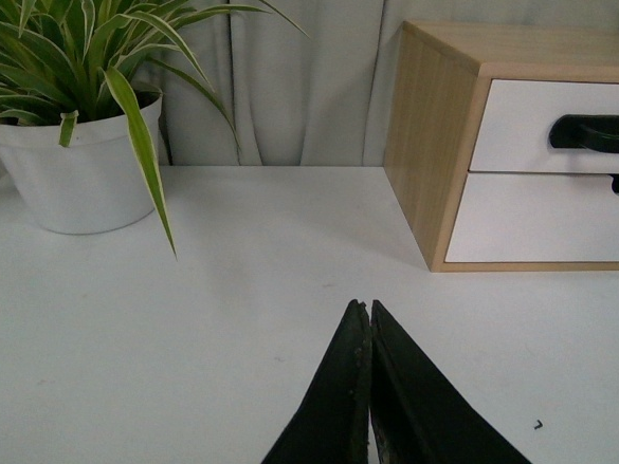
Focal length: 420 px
Is pixel (601, 294) nearer the camera than pixel (296, 48), or is it the reverse?
pixel (601, 294)
From the camera's point of view, is pixel (119, 313) or pixel (424, 155) farther away?
pixel (424, 155)
is pixel (467, 214) behind pixel (62, 427) depth-wise
Yes
How far is pixel (117, 345) from me, looking through this camera (meters)? Roughly is fine. Number only.
0.35
